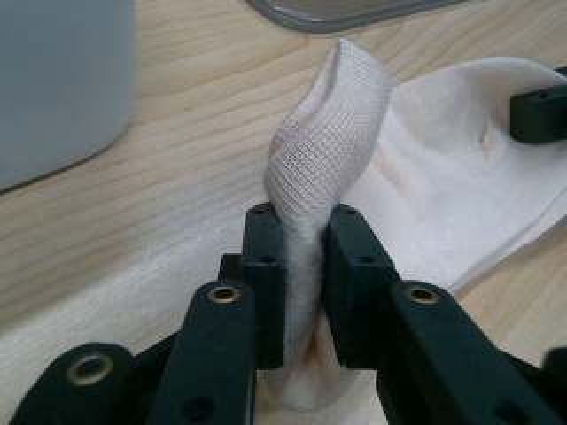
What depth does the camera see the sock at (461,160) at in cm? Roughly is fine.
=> Approx. 17 cm.
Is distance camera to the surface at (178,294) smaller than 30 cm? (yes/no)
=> Yes.
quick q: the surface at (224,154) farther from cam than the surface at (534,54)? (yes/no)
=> No.
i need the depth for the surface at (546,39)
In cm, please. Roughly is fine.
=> Approx. 30 cm.
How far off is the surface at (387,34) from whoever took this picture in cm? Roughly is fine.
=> Approx. 24 cm.
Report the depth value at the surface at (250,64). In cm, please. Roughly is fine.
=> Approx. 19 cm.
